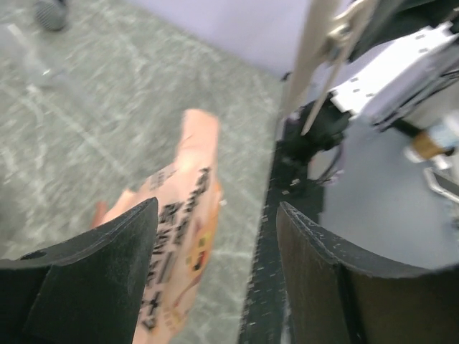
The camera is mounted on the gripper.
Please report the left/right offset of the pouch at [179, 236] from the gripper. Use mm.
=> 35 millimeters left
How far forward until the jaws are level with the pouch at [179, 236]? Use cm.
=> approximately 2.6 centimeters
